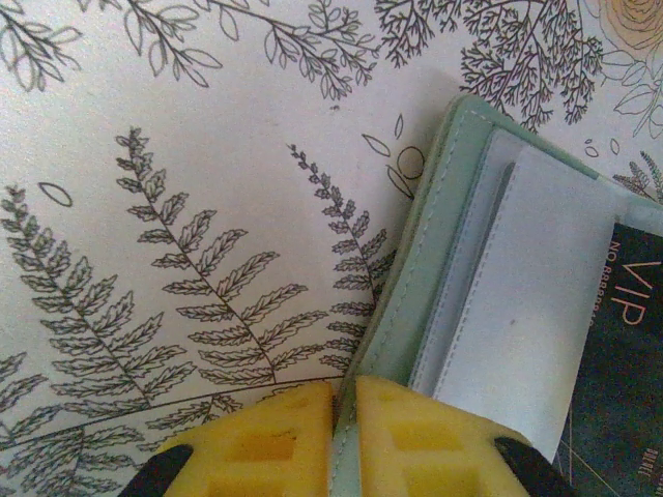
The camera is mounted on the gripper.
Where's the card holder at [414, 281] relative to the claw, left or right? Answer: right
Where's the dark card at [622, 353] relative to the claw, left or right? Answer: right
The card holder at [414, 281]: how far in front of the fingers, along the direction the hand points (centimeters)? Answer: 0.9 cm
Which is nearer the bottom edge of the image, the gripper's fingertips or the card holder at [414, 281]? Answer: the gripper's fingertips
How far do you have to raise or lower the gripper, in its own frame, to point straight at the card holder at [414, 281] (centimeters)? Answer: up by 2.6 cm
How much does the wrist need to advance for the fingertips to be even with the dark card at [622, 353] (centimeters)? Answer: 1.7 cm
